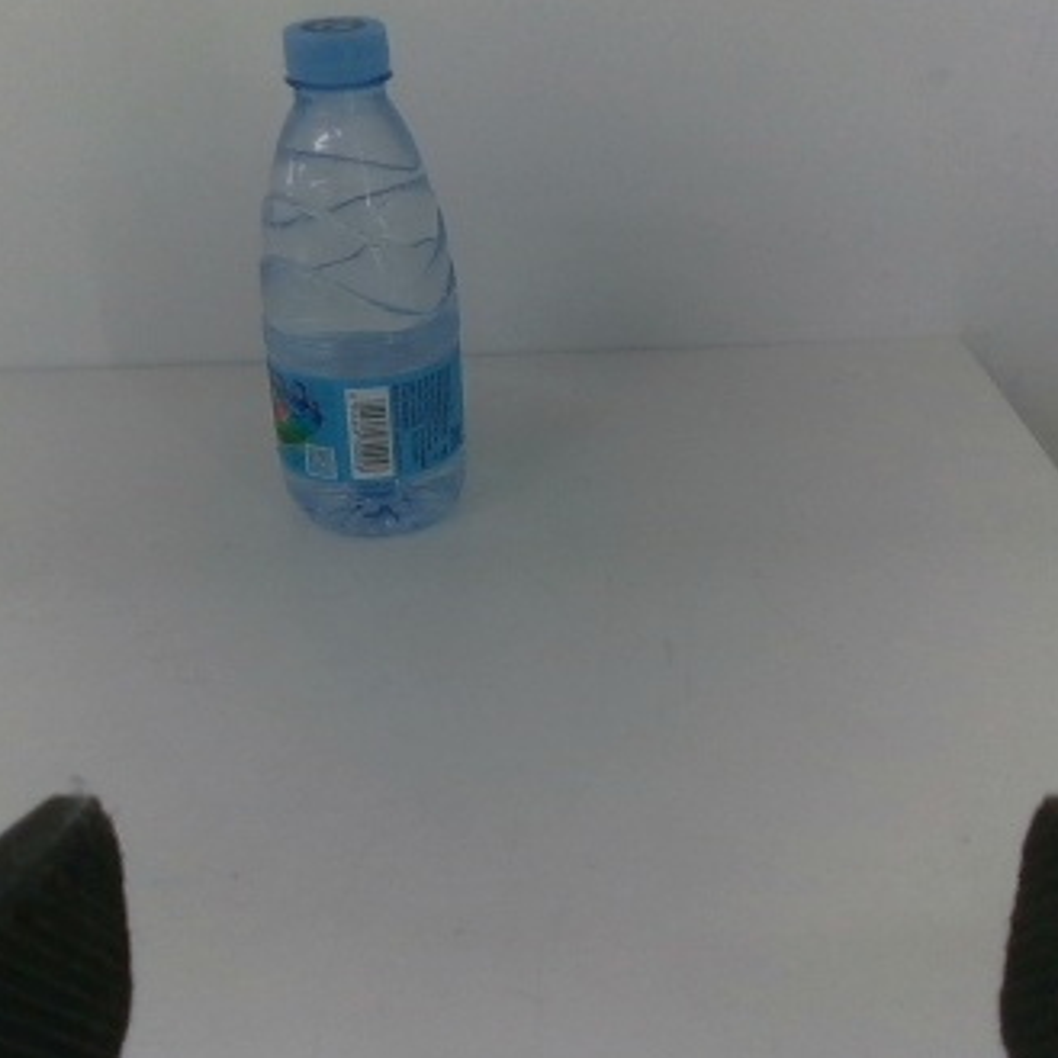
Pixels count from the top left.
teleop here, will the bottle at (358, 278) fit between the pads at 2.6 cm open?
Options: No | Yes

No

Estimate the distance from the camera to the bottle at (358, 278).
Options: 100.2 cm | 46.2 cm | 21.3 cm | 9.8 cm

46.2 cm

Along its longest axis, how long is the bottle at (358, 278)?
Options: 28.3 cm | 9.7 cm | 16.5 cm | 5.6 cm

16.5 cm

